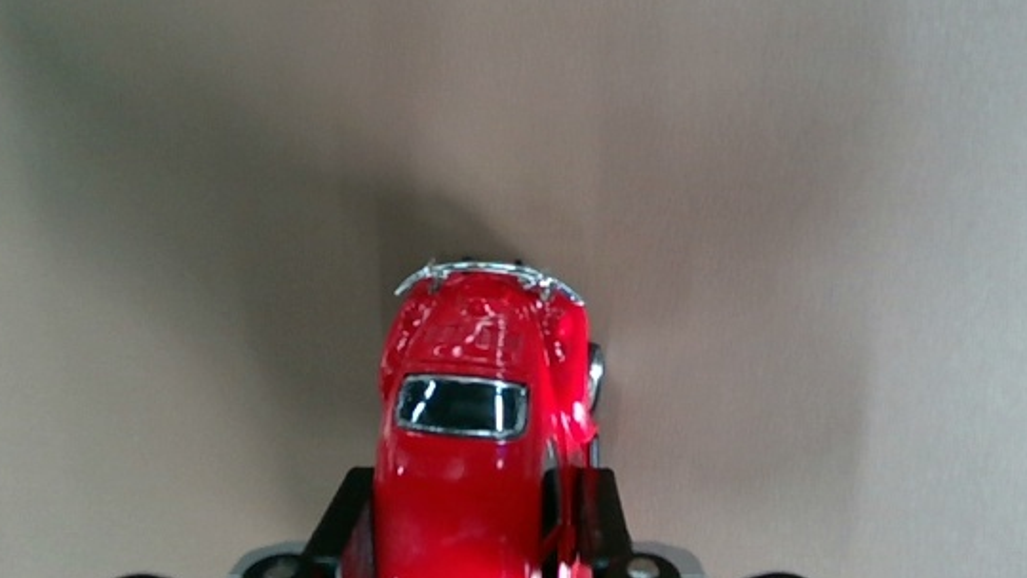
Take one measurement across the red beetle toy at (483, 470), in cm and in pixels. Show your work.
Real size ~ 3.7 cm
Edge pixels: (377, 465), (573, 475)
Size in pixels = sqrt((573 - 377)**2 + (475 - 465)**2) = 196 px
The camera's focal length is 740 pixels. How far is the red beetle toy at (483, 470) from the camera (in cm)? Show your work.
Depth = focal length * real size / size in pixels = 740 * 3.7 / 196 = 14.0 cm
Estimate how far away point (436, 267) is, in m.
0.16
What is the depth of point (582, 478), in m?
0.15
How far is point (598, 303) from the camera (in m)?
0.16
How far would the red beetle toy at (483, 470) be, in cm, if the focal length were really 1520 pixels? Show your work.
Depth = focal length * real size / size in pixels = 1520 * 3.7 / 196 = 28.7 cm
